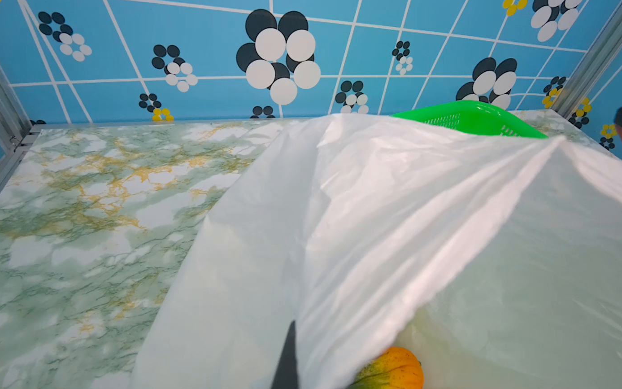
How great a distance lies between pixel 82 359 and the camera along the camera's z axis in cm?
29.8

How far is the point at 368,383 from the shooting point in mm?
278

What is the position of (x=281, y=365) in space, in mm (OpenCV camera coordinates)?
(-7, 38, 77)

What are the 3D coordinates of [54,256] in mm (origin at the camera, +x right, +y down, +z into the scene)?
(-303, 66, 357)

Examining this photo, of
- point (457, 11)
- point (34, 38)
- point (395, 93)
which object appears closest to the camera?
point (34, 38)

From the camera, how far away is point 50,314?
0.318m

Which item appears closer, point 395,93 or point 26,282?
point 26,282

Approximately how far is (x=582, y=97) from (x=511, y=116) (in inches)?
15.88

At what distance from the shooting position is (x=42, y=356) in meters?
0.295

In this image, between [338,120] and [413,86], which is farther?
[413,86]

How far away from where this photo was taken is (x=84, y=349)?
303 millimetres

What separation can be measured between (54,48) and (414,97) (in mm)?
677

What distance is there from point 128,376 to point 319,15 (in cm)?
53.2

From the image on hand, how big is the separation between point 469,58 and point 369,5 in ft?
0.871

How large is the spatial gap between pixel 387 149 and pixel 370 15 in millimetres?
511

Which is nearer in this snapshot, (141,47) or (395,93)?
(141,47)

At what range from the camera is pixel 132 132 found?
1.679ft

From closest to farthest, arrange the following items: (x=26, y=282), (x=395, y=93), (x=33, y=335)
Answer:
(x=33, y=335) < (x=26, y=282) < (x=395, y=93)

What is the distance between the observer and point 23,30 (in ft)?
1.378

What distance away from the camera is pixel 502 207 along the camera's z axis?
7.4 centimetres

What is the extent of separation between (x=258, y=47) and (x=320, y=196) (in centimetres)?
49.5

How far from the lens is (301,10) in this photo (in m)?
0.493

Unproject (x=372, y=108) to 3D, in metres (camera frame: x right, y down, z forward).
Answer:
(0.138, -0.182, 0.661)
